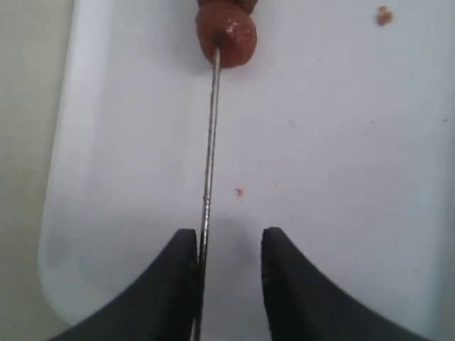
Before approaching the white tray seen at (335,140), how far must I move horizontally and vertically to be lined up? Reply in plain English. 0.039 m to the right and 0.034 m up, roughly.
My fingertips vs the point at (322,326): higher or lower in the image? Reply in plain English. In the image, the fingertips appear higher than the point at (322,326).
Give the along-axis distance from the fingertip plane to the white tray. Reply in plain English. The white tray: 0.022 m.
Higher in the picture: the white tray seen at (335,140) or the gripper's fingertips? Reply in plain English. The white tray seen at (335,140) is higher in the picture.
